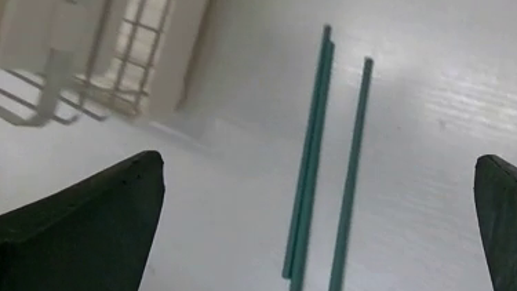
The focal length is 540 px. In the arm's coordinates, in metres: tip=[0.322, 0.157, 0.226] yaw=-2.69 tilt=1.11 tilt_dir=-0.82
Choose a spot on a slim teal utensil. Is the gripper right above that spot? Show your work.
Slim teal utensil: pixel (339, 264)
Spot straight below the gripper: (506, 173)
Error right in the picture ~ -0.117 m
Error up in the picture ~ -0.063 m
Picture right, in the arm's axes = (cos(yaw), sin(yaw)) = (cos(-2.69), sin(-2.69)) = (-0.900, -0.436)
Picture up, in the arm's axes = (-sin(yaw), cos(yaw)) = (0.436, -0.900)
Move = error right * picture right + error up * picture up = -0.117 * (-0.900, -0.436) + (-0.063) * (0.436, -0.900) = (0.078, 0.108) m
Goal = tip + move = (0.322, 0.157) + (0.078, 0.108) = (0.400, 0.265) m
Distance to move = sqrt(0.078**2 + 0.108**2) = 0.133 m
Lined up (within 0.02 m)? 0.133 >= 0.02, so no
